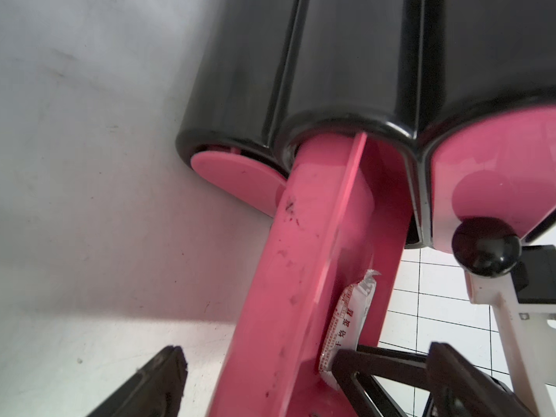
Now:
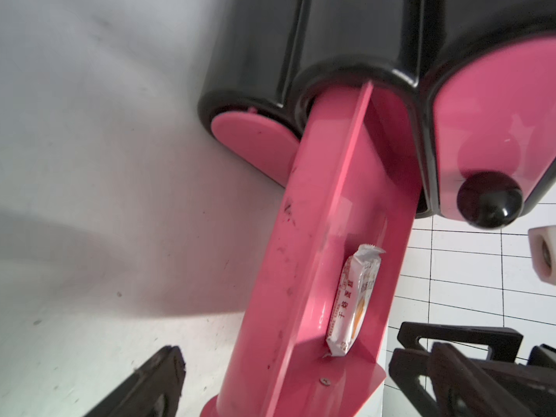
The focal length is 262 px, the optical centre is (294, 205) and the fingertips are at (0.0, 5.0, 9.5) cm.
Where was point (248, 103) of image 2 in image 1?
[230, 143]
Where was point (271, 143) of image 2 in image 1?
[256, 181]
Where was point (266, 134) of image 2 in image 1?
[251, 174]
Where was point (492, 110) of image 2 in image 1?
[493, 164]
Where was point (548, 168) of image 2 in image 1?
[549, 215]
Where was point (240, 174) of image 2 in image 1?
[223, 208]
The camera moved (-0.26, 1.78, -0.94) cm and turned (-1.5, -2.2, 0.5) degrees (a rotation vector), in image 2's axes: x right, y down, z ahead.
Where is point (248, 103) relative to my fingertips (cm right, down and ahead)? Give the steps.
Match in image 1: (230, 143)
Lens distortion: small
With the camera's turn undone = (230, 143) rotated by (1.5, 2.2, -0.5) degrees = (240, 137)
Parallax in y = 137 - 103 = 34 px
Pixels from centre = 137 - 205 = -68 px
Depth = (focal length × move down - pixels from centre × move ahead) / parallax = (262 × 1.78 - (-68) × (-0.94)) / 34 = (466.36 - 63.92) / 34 = 402.44 / 34 = 11.8 cm
Right of the camera ≈ -2.1 cm
Down from the camera ≈ -4.4 cm
Offset = (right, down, depth) - fingertips = (-2.1, -4.4, 11.8) - (0.0, 5.0, 9.5) = (-2.1, -9.4, 2.3) cm
Between the fingers? no
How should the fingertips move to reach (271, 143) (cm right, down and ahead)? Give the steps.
Match in image 1: (256, 181)
Lens distortion: small
With the camera's turn undone = (256, 181) rotated by (1.5, 2.2, -0.5) degrees = (266, 174)
Parallax in y = 174 - 143 = 31 px
Pixels from centre = 174 - 205 = -31 px
Depth = (focal length × move down - pixels from centre × move ahead) / parallax = (262 × 1.78 - (-31) × (-0.94)) / 31 = (466.36 - 29.14) / 31 = 437.22 / 31 = 14.1 cm
Right of the camera ≈ -1.3 cm
Down from the camera ≈ -3.2 cm
Offset = (right, down, depth) - fingertips = (-1.3, -3.2, 14.1) - (0.0, 5.0, 9.5) = (-1.3, -8.2, 4.6) cm
Between the fingers? no
